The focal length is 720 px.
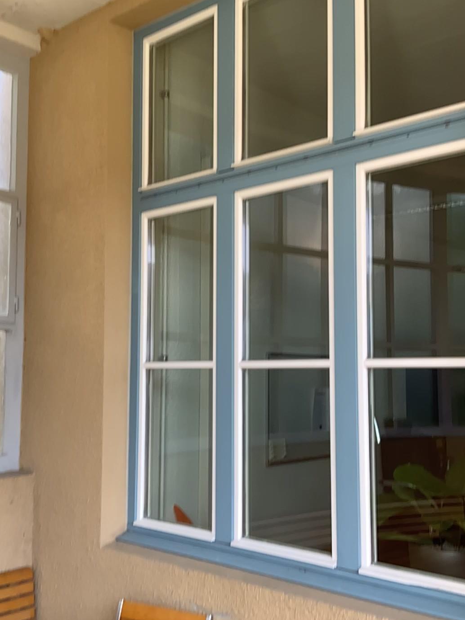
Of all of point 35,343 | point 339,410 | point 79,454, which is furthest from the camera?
point 35,343

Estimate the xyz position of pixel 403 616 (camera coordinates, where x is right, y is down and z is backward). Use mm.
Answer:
(560, 1005, -2350)

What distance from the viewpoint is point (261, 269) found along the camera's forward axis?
14.9 ft

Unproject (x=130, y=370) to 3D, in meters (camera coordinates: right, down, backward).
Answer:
(-0.49, 0.29, -3.45)

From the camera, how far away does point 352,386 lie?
2642 millimetres

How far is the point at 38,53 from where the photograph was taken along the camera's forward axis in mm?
3983

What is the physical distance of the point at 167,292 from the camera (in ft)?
12.6

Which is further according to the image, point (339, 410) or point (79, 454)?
point (79, 454)

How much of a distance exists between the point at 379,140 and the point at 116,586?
2.22 metres

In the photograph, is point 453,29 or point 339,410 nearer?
point 339,410

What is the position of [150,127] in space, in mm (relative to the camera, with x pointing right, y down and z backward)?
(-438, -975, -3862)

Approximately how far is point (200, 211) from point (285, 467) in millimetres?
1808

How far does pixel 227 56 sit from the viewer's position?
11.0 feet

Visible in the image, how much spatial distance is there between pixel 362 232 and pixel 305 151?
419 millimetres

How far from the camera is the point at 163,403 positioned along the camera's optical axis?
12.3ft

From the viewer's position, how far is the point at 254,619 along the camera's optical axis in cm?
271

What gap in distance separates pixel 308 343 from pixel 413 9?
2.22m

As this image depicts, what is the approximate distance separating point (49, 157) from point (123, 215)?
2.32ft

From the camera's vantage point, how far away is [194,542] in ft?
10.1

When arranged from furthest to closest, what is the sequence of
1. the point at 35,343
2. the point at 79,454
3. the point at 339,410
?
the point at 35,343
the point at 79,454
the point at 339,410

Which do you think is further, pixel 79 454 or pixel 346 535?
pixel 79 454

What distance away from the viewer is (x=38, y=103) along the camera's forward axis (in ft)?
13.0

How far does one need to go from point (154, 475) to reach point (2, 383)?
0.97 meters
